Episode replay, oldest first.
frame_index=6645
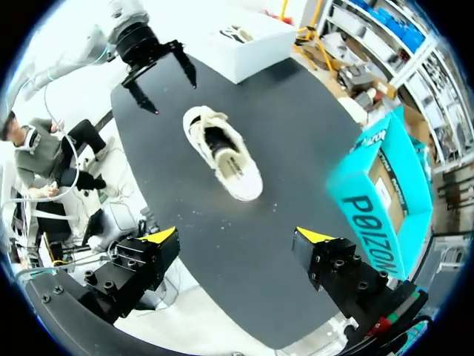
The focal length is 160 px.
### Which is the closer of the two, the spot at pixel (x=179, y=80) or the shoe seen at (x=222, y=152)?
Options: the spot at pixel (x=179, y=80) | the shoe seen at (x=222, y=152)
the shoe seen at (x=222, y=152)

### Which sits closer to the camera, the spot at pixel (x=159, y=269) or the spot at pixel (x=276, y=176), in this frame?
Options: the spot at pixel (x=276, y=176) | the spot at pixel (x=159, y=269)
the spot at pixel (x=159, y=269)

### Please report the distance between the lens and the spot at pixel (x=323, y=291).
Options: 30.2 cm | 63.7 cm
30.2 cm

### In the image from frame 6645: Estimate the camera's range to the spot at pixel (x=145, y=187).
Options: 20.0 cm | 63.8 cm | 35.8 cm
35.8 cm

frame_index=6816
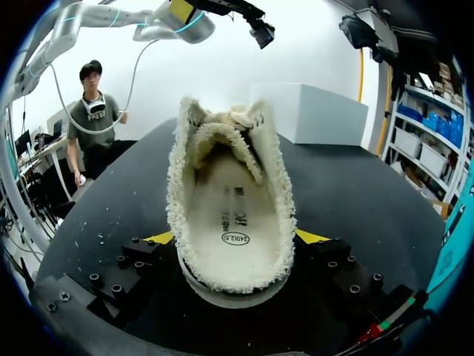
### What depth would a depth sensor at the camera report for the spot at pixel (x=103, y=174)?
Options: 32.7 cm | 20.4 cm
20.4 cm

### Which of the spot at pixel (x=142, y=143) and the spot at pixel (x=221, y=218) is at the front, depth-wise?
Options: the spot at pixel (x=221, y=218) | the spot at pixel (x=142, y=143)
the spot at pixel (x=221, y=218)

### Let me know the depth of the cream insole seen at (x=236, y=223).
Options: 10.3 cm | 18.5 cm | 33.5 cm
10.3 cm

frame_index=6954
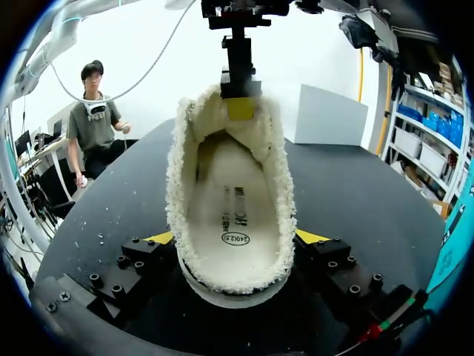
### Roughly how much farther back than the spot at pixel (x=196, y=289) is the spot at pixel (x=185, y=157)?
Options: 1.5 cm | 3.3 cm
3.3 cm

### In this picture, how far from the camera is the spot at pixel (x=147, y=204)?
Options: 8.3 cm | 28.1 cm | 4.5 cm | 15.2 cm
15.2 cm

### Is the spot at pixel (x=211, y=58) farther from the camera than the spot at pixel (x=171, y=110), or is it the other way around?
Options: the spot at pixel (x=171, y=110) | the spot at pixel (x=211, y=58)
the spot at pixel (x=171, y=110)

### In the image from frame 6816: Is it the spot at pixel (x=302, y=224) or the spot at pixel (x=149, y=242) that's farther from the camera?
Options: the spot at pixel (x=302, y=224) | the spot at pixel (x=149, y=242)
the spot at pixel (x=302, y=224)

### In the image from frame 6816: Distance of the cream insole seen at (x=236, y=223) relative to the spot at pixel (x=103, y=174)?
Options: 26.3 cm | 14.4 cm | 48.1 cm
26.3 cm

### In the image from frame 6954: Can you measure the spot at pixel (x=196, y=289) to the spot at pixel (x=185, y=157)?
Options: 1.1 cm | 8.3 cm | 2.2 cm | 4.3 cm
8.3 cm

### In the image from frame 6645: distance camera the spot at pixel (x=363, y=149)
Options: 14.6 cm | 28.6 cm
28.6 cm

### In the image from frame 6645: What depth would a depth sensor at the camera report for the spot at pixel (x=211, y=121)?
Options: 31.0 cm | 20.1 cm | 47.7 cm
31.0 cm

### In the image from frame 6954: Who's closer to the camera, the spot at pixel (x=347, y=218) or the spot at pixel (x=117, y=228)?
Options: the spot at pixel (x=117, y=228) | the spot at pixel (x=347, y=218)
the spot at pixel (x=117, y=228)

